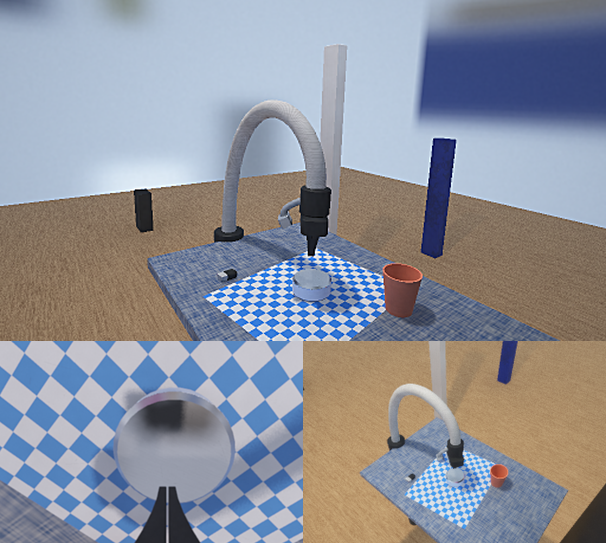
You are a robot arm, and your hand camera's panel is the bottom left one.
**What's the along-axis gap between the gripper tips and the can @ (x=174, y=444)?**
2.0 inches.

